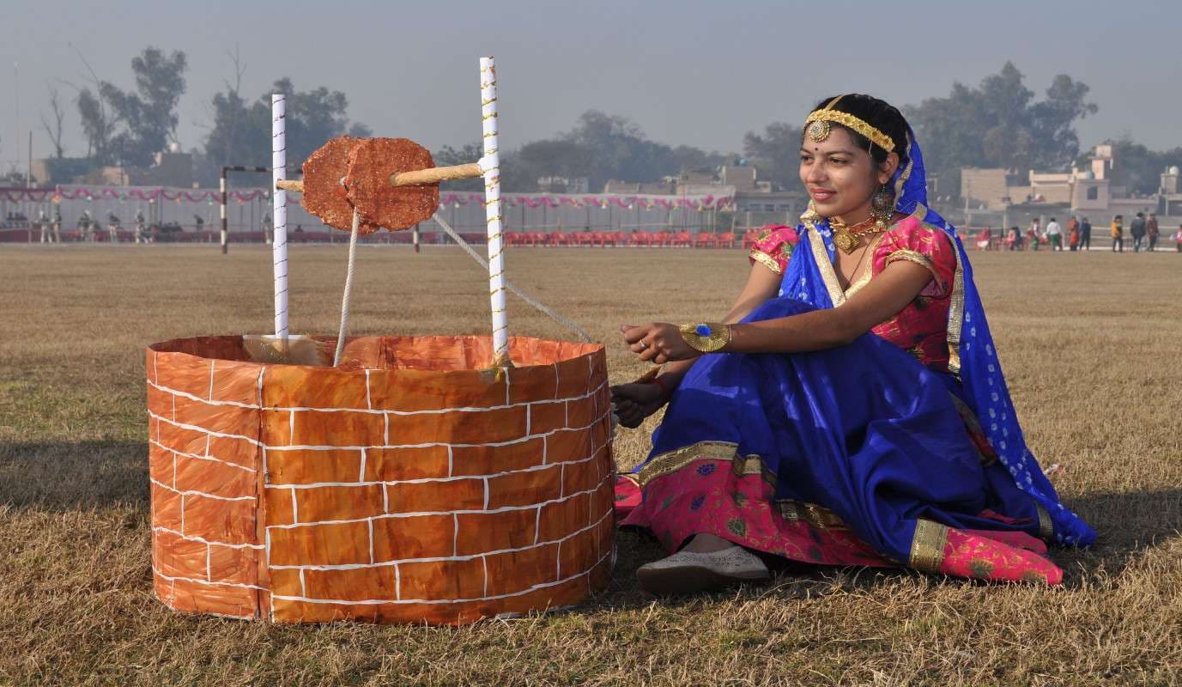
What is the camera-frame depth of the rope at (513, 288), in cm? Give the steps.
Opposite edges: (431, 217), (586, 341)
Real size across the line of sight ≈ 43.2 cm
Size in the image = sqrt((586 - 431)^2 + (341 - 217)^2) = 198 px
Focal length ≈ 1320 px
Depth = focal length * real size / size in the image = 1320 * 43.2 / 198 = 288.0 cm
